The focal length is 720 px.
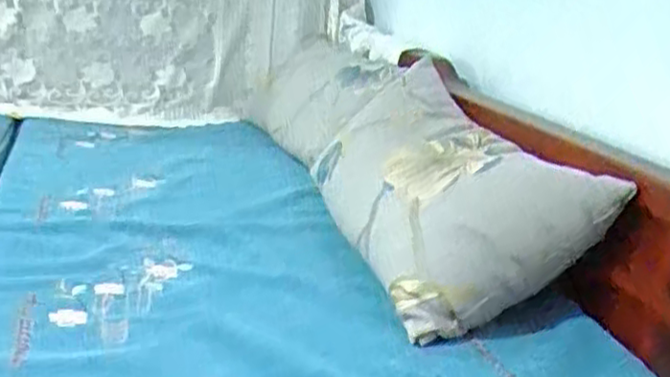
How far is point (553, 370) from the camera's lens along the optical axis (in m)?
0.80

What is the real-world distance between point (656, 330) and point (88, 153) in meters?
1.08

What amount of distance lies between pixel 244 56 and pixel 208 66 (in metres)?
0.13

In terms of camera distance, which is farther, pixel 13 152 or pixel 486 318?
pixel 13 152

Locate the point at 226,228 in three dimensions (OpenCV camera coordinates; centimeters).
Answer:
(-17.8, 6.6, 118.4)

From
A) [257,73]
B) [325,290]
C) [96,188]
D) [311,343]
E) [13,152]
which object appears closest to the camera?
[311,343]

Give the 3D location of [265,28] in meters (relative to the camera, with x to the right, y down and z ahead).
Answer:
(-0.159, -0.364, 1.632)

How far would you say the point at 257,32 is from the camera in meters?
1.62

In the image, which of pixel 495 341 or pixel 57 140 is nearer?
pixel 495 341

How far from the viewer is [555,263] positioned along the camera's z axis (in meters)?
0.86

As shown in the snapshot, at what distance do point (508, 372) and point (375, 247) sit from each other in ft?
0.87

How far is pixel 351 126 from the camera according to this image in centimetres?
123.3

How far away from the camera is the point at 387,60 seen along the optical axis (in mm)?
1470

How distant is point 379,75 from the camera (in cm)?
143.1

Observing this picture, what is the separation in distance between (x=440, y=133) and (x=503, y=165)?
0.21 meters

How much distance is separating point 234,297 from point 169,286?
3.72 inches

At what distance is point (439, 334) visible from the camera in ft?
2.75

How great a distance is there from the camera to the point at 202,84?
5.754 feet

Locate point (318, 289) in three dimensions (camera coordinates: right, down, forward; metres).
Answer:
(-0.022, 0.137, 0.979)

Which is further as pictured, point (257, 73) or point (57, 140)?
point (257, 73)

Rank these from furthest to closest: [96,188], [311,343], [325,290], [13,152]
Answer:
1. [13,152]
2. [96,188]
3. [325,290]
4. [311,343]

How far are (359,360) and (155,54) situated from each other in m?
1.11

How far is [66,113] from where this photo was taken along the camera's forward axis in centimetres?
176.1
